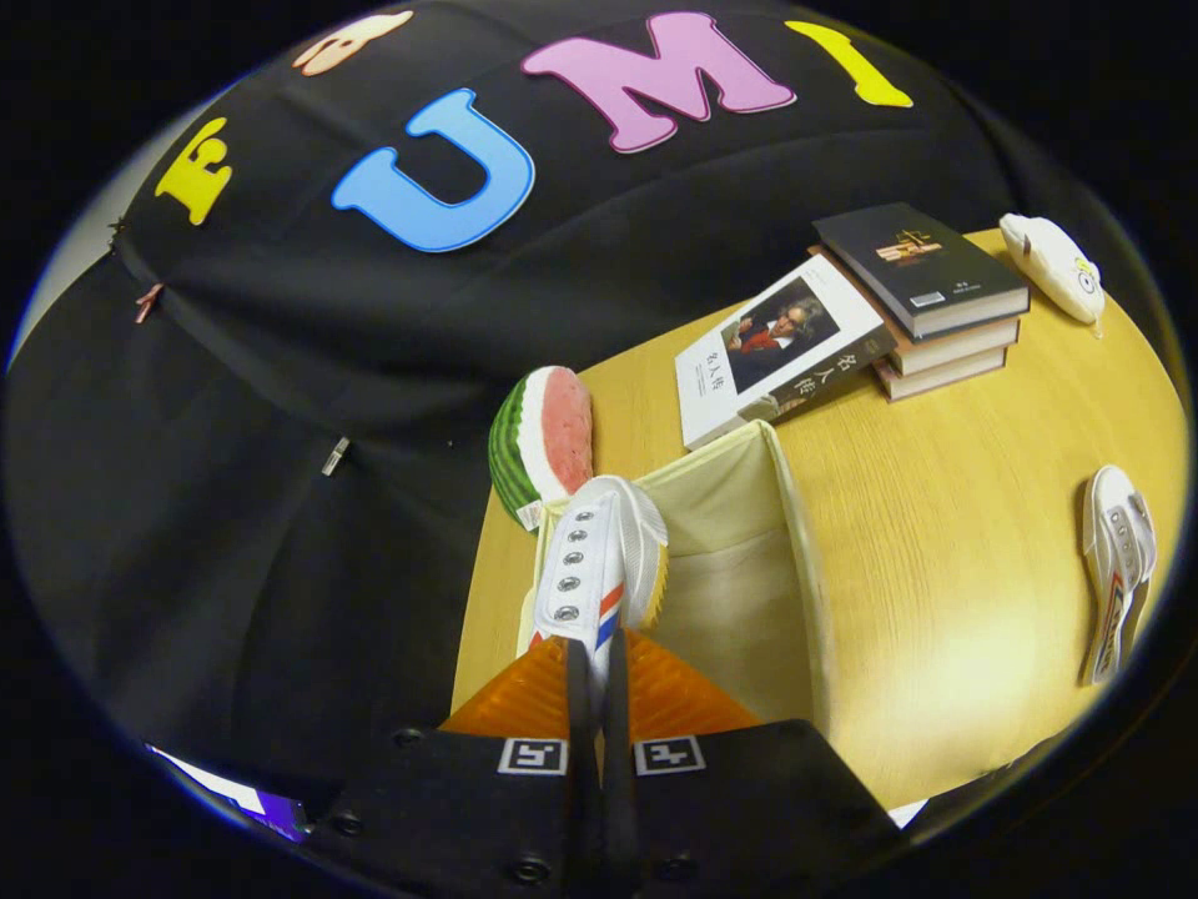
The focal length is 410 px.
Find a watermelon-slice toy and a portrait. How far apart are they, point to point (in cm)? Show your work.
Watermelon-slice toy: pixel (543, 443), depth ≈ 49.2 cm
Portrait: pixel (779, 350), depth ≈ 38.7 cm
Offset across the image ≈ 27.9 cm
Depth offset = 49.2 − 38.7 = 10.5 cm
Total distance = √(offset across the image² + depth offset²) = √(27.9² + 10.5²) = 29.8 cm
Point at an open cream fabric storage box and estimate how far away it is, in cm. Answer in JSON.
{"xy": [779, 588], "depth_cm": 33.5}
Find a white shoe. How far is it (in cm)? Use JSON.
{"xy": [597, 562], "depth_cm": 15.1}
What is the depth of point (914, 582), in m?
0.263
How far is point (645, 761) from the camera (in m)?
0.061
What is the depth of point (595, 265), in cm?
62.9
